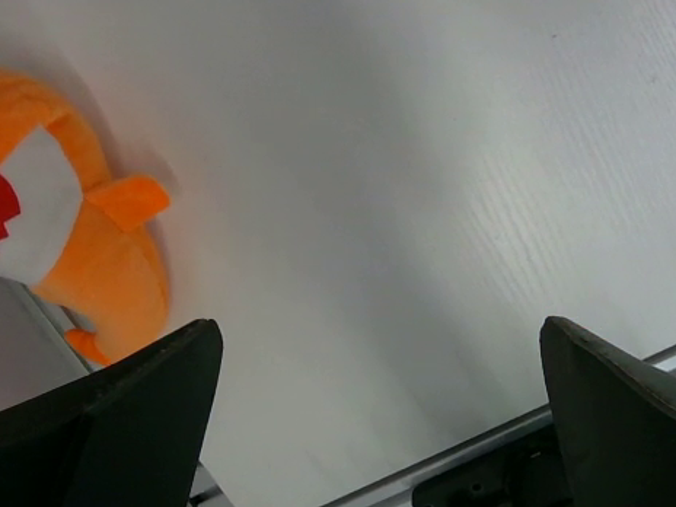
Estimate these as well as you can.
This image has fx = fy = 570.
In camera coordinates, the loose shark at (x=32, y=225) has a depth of 307 mm.
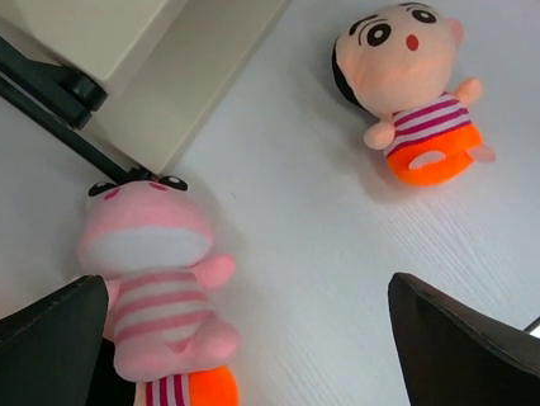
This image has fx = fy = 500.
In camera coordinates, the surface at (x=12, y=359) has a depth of 88 mm.
